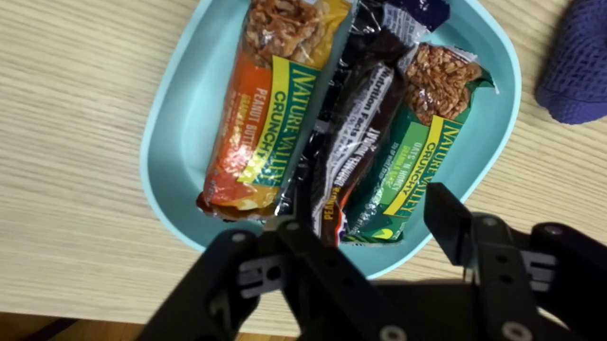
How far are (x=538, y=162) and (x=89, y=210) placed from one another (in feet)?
1.006

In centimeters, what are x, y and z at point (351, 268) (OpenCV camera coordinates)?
(1.2, 2.7, 9.0)

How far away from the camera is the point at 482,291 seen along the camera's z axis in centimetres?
8.1

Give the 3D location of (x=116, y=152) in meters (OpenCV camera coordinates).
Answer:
(-0.106, -0.008, 0.193)

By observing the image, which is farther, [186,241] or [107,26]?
[186,241]

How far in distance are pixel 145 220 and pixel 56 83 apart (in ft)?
0.297

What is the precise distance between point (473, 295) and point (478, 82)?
0.464 feet

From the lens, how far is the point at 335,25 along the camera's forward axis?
0.537 feet

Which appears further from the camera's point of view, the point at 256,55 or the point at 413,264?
the point at 413,264

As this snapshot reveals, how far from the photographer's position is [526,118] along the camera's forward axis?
0.776 ft

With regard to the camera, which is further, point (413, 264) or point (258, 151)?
point (413, 264)

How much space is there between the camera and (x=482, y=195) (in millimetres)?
262

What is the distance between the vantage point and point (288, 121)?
0.559 feet

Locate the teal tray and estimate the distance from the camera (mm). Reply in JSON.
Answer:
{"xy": [199, 95], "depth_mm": 185}

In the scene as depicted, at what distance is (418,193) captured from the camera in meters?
0.215

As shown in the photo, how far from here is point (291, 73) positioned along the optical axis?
0.526 ft

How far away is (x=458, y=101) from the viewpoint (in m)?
0.191

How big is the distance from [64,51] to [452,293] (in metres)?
0.193
